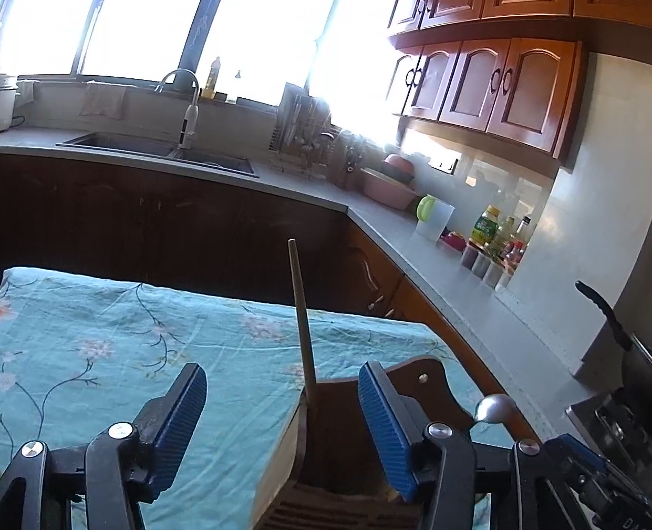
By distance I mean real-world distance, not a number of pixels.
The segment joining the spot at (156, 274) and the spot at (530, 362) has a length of 123.3 cm.
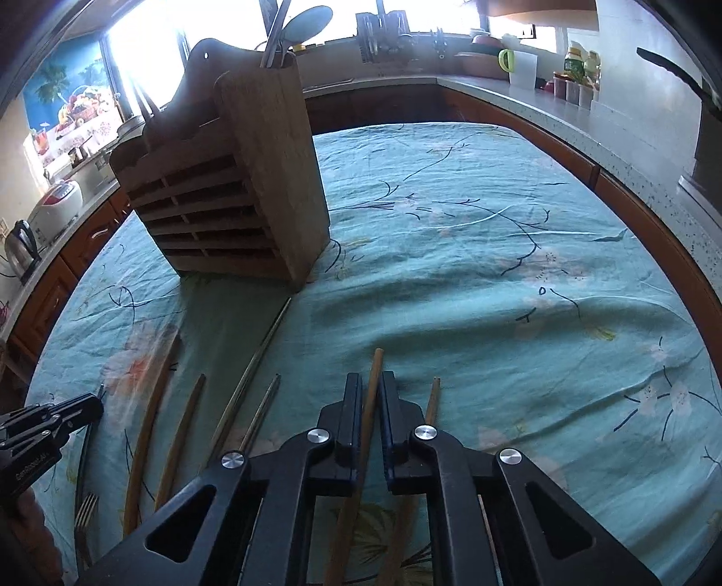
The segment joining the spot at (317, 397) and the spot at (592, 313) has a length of 16.4 cm.
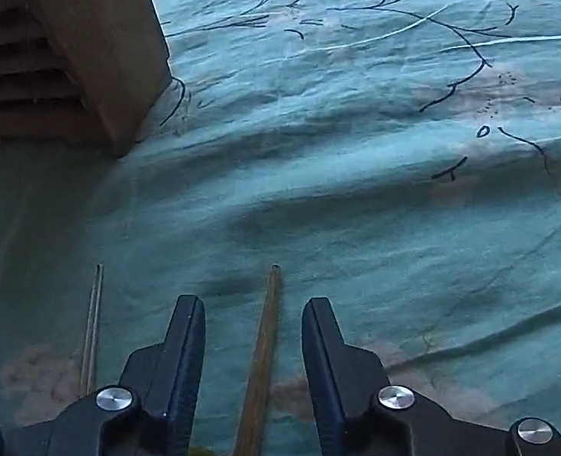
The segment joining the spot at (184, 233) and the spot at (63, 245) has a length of 5.2 cm.
